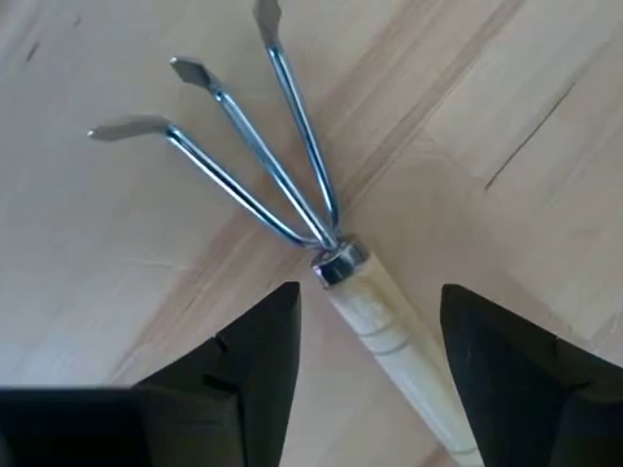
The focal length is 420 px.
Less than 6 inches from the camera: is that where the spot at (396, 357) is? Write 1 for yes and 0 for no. 1
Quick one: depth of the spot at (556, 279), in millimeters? 127 millimeters
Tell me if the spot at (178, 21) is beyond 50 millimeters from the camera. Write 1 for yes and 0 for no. 1
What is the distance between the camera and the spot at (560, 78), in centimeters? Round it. 11 centimeters
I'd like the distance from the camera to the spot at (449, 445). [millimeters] 130 millimeters
